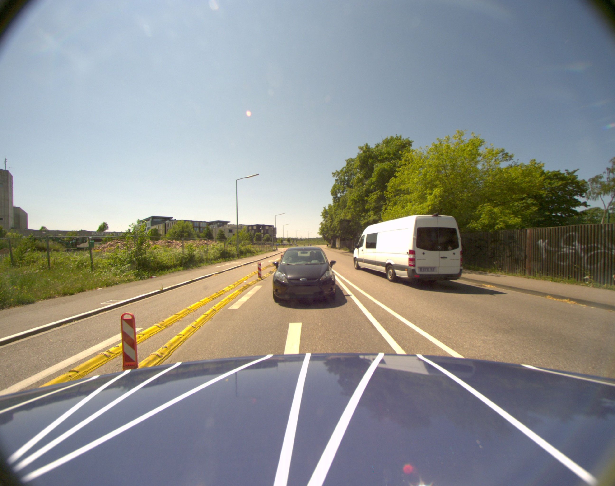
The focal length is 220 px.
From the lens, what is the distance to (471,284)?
650cm

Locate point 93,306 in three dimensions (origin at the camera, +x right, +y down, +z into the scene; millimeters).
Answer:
(-5908, 1684, 5926)

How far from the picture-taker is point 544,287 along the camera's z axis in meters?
7.54

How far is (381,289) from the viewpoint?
7.81 meters

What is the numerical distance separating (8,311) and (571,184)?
70221 millimetres

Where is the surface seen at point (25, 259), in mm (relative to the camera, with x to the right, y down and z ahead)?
(-17823, 854, 13581)

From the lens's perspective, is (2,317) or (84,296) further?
(84,296)

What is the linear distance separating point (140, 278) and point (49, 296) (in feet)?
10.5

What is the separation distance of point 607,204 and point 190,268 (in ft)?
256

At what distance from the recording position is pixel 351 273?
38.8 ft

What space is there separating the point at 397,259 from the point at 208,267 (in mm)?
12685

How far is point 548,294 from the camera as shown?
6673mm

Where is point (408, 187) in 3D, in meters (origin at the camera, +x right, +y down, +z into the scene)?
(6.71, -3.89, 14.47)

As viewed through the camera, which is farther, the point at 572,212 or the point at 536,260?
the point at 572,212

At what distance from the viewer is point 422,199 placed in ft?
42.9

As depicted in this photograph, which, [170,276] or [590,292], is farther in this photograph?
[170,276]

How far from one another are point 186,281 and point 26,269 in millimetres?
10829

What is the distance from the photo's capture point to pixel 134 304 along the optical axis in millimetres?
6228

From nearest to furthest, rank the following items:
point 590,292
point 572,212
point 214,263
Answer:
point 590,292 → point 214,263 → point 572,212

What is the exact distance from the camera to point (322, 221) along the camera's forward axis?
197ft

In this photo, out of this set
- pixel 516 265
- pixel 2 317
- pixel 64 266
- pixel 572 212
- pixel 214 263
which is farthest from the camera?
pixel 572 212

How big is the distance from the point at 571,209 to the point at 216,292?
221 feet

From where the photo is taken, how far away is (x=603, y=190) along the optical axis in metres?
45.1
